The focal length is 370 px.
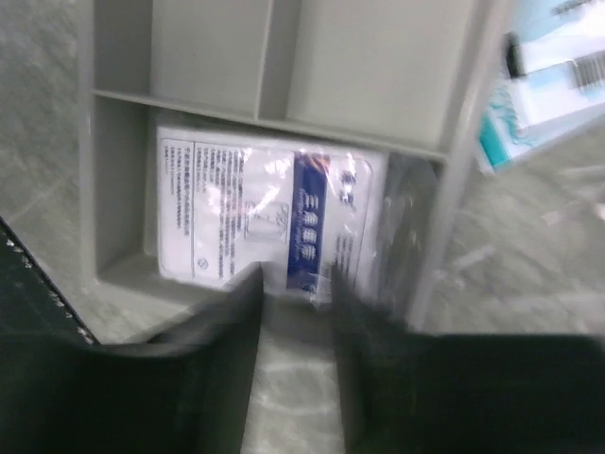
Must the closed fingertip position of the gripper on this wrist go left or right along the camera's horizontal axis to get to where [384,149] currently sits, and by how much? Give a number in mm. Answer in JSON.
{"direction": "right", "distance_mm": 32}

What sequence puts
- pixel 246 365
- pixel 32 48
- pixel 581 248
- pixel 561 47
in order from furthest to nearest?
pixel 32 48 > pixel 581 248 > pixel 561 47 > pixel 246 365

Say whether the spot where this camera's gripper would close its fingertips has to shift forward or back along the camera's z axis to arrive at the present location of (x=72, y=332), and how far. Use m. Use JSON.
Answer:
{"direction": "forward", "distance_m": 0.070}

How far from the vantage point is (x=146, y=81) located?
165mm

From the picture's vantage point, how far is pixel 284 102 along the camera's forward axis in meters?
0.155

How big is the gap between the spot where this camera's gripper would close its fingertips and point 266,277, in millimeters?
13

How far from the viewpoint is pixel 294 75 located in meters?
0.155

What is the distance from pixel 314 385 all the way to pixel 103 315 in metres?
0.127

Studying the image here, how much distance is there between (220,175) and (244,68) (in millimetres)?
49

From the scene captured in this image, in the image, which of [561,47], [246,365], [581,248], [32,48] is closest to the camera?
[246,365]

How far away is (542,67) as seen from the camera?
130 mm

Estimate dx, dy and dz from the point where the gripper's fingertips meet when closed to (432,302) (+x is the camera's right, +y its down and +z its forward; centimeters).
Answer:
(6.1, 1.7, 1.9)

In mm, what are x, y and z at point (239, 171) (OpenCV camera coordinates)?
(-27, -21, 145)

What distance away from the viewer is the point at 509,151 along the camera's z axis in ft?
0.466

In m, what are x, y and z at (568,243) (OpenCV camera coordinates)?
(0.105, 0.008, 0.150)

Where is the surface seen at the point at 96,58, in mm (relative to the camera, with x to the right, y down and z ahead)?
(-79, -62, 136)

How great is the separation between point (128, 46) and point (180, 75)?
2.3 centimetres

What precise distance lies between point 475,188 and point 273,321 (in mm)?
99

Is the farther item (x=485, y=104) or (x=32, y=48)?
(x=32, y=48)

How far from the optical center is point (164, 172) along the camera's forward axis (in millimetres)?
155

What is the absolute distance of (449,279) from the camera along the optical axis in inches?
6.45

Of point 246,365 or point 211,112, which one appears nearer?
point 246,365

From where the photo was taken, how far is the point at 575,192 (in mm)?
144

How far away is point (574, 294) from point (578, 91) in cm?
8.2

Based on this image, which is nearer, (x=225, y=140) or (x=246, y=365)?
(x=246, y=365)

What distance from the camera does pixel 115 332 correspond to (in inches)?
8.42

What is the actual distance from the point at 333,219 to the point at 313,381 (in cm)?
10.0
